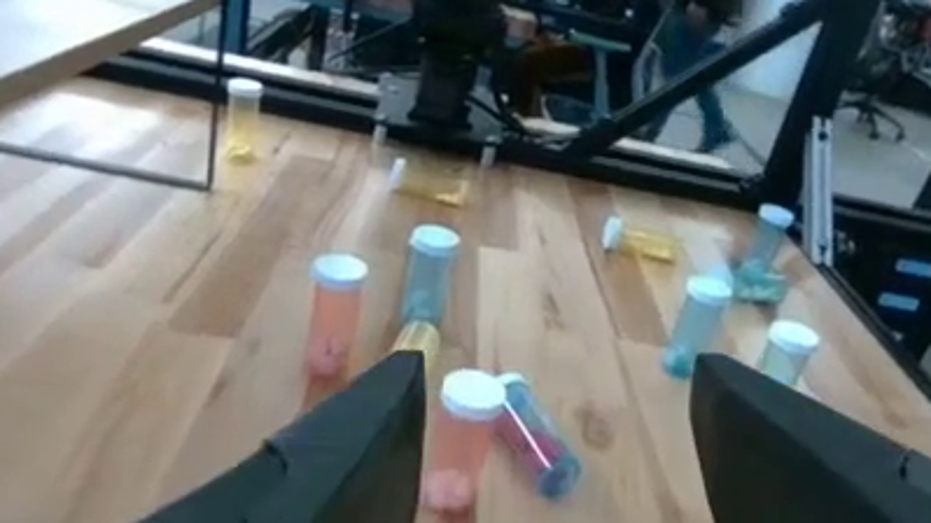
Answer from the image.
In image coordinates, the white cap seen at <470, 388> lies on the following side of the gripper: left.
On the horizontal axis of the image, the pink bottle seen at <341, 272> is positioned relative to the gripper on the left.
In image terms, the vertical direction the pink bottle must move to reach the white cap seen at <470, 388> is down.
